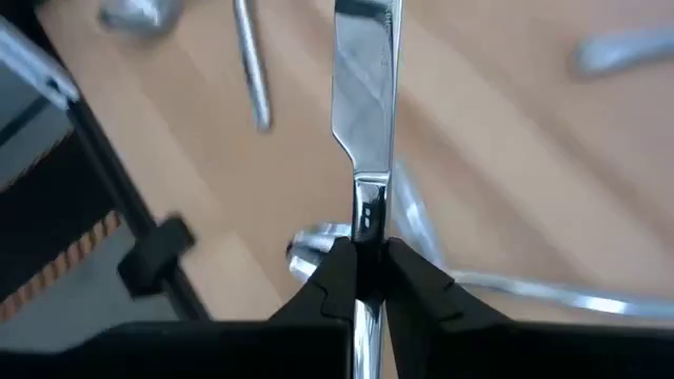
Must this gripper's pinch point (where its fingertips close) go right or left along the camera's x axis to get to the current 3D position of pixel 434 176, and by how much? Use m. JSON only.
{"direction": "right", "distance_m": 0.045}

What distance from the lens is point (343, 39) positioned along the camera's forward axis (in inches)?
3.66

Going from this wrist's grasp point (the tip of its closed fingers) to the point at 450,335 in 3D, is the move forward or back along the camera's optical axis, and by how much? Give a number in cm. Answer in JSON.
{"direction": "back", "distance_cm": 5.6}

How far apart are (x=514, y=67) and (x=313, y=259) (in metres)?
0.16

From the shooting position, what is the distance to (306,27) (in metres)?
0.24

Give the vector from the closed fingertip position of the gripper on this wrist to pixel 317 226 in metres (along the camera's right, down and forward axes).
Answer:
(-0.023, 0.003, 0.099)

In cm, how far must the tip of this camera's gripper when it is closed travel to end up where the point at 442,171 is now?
10.7

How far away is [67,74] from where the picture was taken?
278mm

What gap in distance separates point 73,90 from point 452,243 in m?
0.31

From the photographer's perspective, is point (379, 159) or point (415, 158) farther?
point (415, 158)

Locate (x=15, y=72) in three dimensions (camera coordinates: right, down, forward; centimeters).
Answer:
(-24.8, -9.2, 25.9)

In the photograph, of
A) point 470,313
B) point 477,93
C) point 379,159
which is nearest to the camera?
point 470,313

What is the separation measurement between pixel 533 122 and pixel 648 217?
0.07 m

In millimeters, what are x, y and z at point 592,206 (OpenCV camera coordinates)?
(134, 8, 178)

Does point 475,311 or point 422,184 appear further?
point 422,184

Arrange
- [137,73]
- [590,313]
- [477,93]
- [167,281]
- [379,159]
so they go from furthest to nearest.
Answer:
[137,73], [167,281], [477,93], [590,313], [379,159]

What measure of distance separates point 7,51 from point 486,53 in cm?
33.8

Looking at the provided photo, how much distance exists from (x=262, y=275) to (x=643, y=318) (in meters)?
0.20

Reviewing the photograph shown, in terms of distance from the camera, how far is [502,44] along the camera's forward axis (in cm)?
20.4

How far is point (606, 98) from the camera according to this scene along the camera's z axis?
18.6cm

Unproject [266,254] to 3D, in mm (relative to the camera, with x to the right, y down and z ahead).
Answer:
(-45, 39, 213)

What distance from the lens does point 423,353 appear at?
0.06 metres

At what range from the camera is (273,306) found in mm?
206

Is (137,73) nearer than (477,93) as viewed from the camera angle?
No

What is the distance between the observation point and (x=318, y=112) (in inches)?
8.76

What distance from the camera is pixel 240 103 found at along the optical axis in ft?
0.78

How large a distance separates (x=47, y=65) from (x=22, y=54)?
0.049 ft
